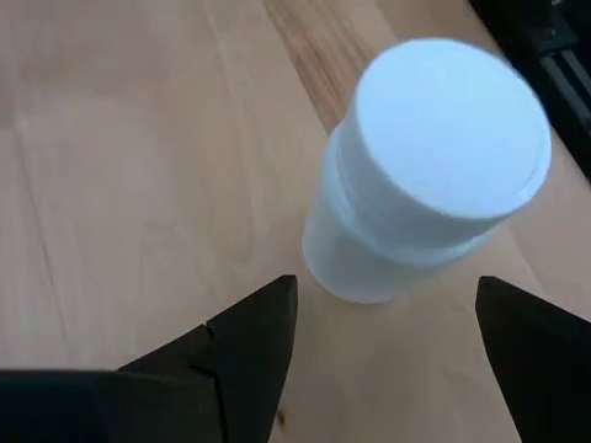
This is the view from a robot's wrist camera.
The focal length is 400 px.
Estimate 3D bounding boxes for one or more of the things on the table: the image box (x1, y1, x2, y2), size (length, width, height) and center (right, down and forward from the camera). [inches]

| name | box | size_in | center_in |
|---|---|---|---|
| white pill bottle | [303, 38, 552, 304] | [1.3, 1.3, 2.8] | [0.9, -0.1, 3.7] |

